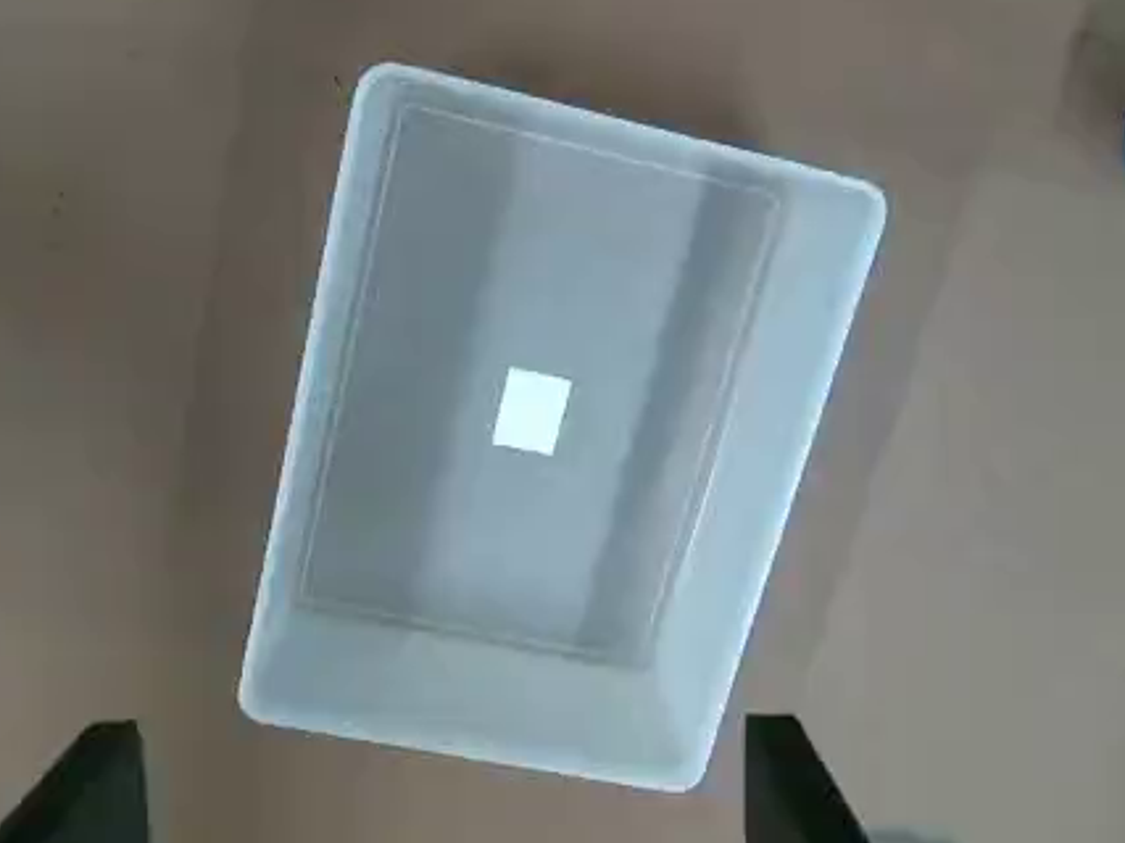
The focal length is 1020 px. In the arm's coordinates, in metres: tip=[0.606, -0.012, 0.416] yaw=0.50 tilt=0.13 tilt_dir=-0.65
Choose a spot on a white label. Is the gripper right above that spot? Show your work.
White label: pixel (533, 401)
Spot straight below the gripper: (455, 289)
Offset right in the picture ≈ 0.043 m
Offset up in the picture ≈ -0.066 m
Picture right, in the arm's axes = (cos(yaw), sin(yaw)) = (cos(0.50), sin(0.50)) = (0.878, 0.479)
Picture up, in the arm's axes = (-sin(yaw), cos(yaw)) = (-0.479, 0.878)
Move = offset right × picture right + offset up × picture up = 0.043 × (0.878, 0.479) + (-0.066) × (-0.479, 0.878) = (0.069, -0.037) m
Goal = tip + move = (0.606, -0.012) + (0.069, -0.037) = (0.675, -0.049) m
Length of the move = √(0.069² + (-0.037)²) = 0.078 m
Lined up (within 0.02 m)? 0.078 ≥ 0.02, so no
